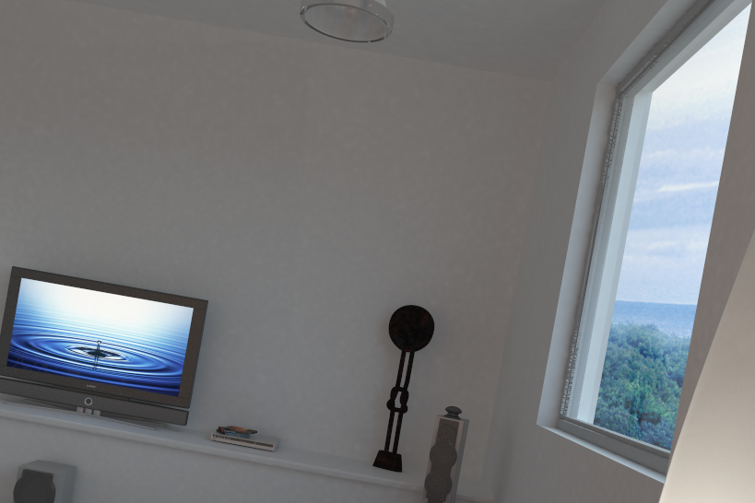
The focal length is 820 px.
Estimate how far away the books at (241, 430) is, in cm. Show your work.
Opposite edges: (224, 427), (257, 432)
Physical span ≈ 22.7 cm
Span in the image = sqrt((257 - 224)^2 + (432 - 427)^2) = 33 px
Depth = focal length * physical span / span in the image = 820 * 22.7 / 33 = 564.1 cm
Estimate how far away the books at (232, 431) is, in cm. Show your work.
Opposite edges: (217, 430), (252, 431)
Physical span ≈ 24.3 cm
Span in the image = sqrt((252 - 217)^2 + (431 - 430)^2) = 35 px
Depth = focal length * physical span / span in the image = 820 * 24.3 / 35 = 569.3 cm
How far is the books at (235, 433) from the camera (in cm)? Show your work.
Opposite edges: (216, 430), (250, 435)
Physical span ≈ 23.4 cm
Span in the image = sqrt((250 - 216)^2 + (435 - 430)^2) = 34 px
Depth = focal length * physical span / span in the image = 820 * 23.4 / 34 = 564.4 cm
